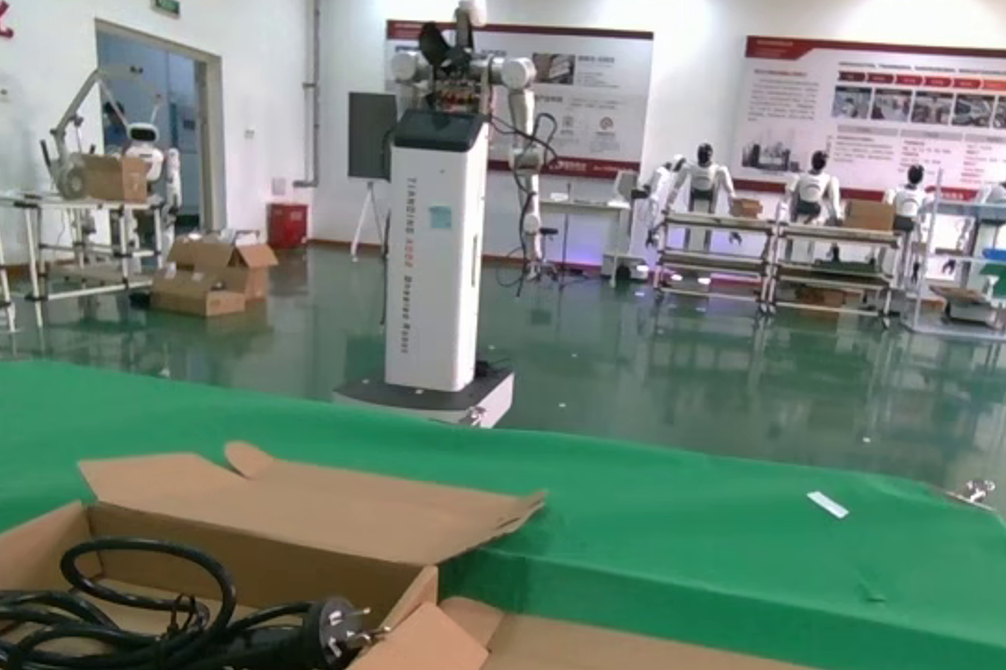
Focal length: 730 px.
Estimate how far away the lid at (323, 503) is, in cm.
53.0
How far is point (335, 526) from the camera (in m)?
0.519
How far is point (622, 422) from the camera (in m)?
3.214
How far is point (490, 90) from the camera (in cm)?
256.9
